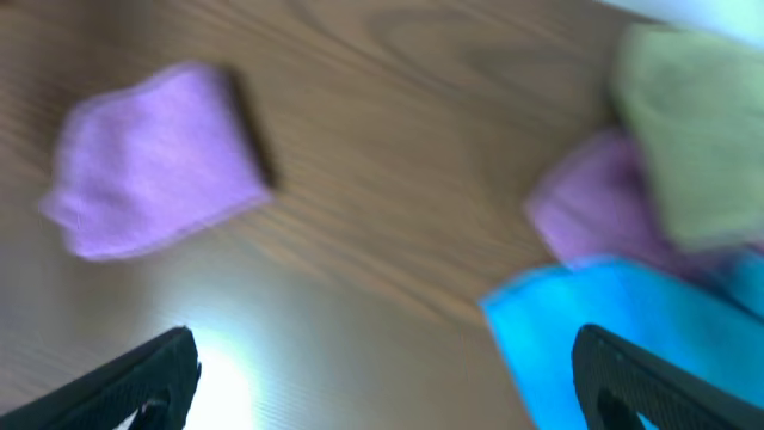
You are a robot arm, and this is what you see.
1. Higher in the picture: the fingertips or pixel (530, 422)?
The fingertips
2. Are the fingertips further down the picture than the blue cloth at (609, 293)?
Yes
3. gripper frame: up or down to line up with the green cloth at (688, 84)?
up
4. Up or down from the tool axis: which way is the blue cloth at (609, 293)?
down
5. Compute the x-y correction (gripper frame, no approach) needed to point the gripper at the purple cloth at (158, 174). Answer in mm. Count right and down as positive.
[-181, 31]
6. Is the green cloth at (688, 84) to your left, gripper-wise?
No
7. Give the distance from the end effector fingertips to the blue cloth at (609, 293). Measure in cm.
30.9
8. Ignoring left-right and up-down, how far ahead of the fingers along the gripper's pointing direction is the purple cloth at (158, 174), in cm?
22.6
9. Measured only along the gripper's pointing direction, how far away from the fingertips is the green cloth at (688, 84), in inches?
11.6
